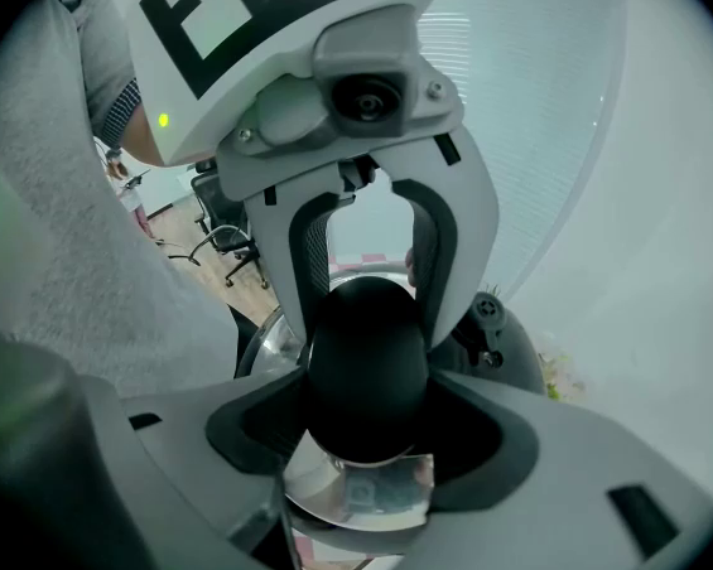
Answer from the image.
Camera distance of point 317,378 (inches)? approx. 3.9 inches
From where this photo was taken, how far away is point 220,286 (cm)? approx. 159.9 centimetres
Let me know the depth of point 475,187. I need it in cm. approx. 6.1 centimetres
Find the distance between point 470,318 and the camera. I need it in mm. approx. 106 millimetres
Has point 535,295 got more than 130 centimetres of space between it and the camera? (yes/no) no
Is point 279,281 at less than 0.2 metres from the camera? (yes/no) yes
